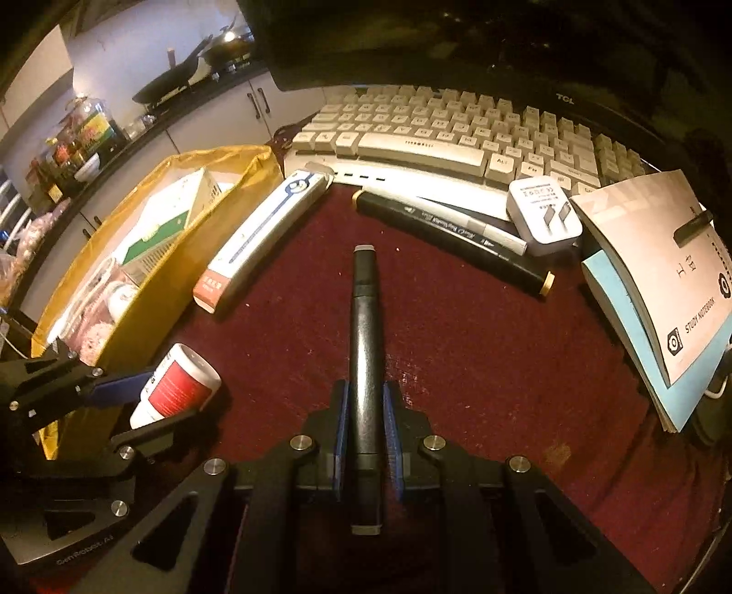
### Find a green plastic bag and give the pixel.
Not in this picture

